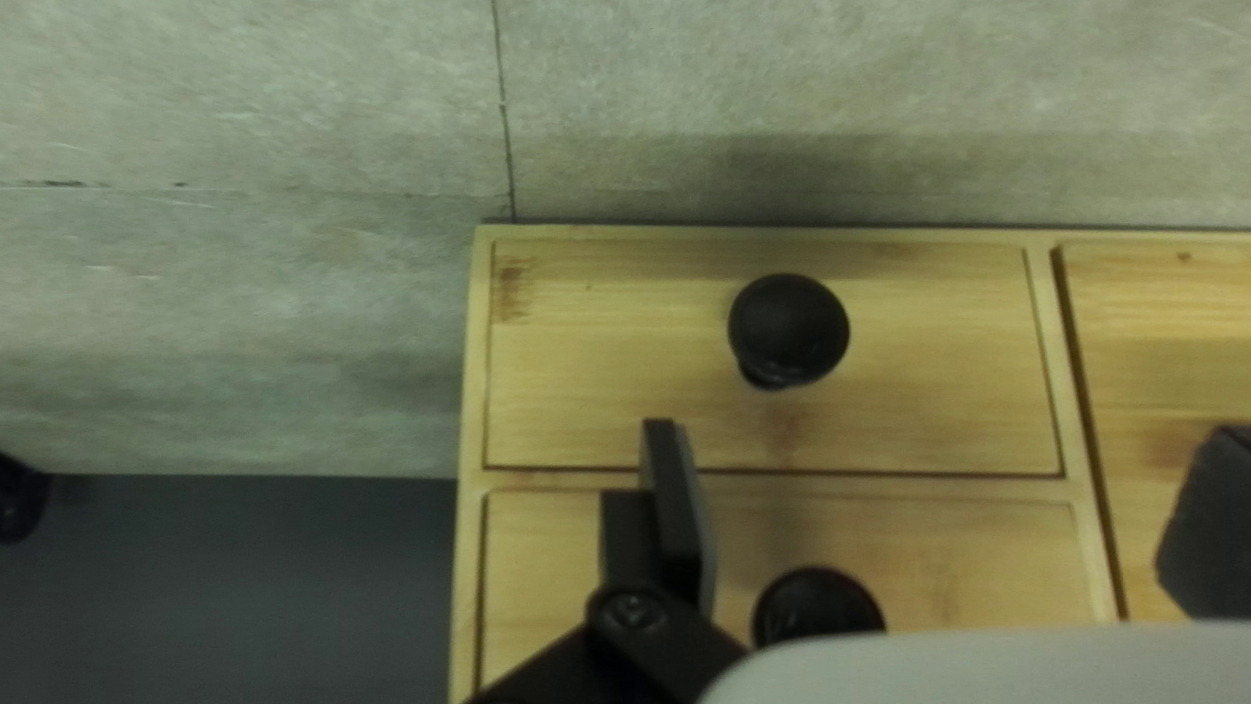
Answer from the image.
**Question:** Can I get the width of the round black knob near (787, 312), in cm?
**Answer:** 3.0

